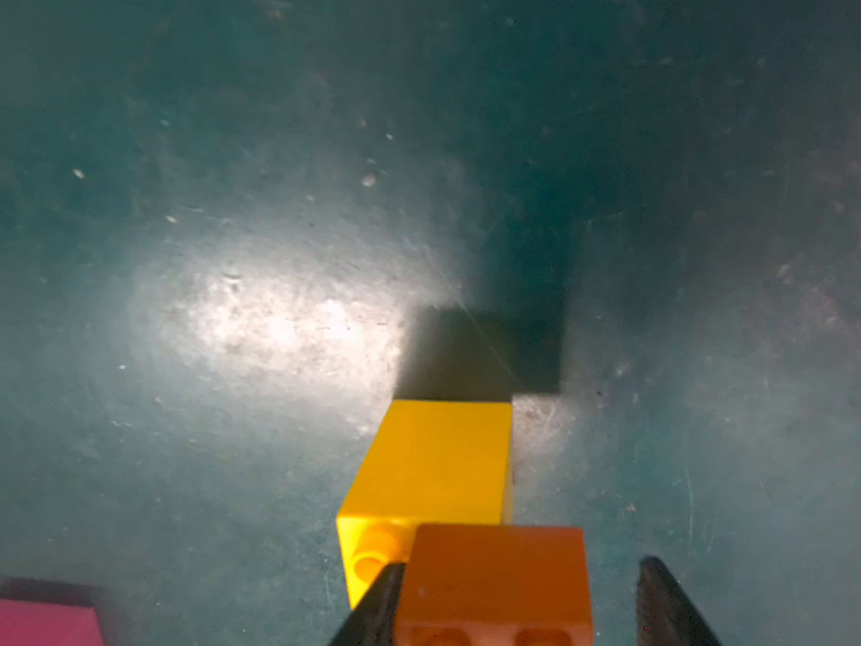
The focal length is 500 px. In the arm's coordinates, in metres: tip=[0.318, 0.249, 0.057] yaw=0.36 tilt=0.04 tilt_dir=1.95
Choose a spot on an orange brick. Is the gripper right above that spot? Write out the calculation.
Orange brick: pixel (493, 587)
Spot straight below the gripper: (508, 595)
Gap right in the picture ≈ -0.002 m
Gap up in the picture ≈ 0.018 m
Picture right, in the arm's axes = (cos(yaw), sin(yaw)) = (cos(0.36), sin(0.36)) = (0.936, 0.352)
Picture up, in the arm's axes = (-sin(yaw), cos(yaw)) = (-0.352, 0.936)
Move = gap right × picture right + gap up × picture up = -0.002 × (0.936, 0.352) + 0.018 × (-0.352, 0.936) = (-0.008, 0.016) m
New position = tip + move = (0.318, 0.249) + (-0.008, 0.016) = (0.310, 0.265) m
Length of the move = √((-0.008)² + 0.016²) = 0.018 m
Lined up (within 0.02 m)? 0.018 < 0.02, so yes
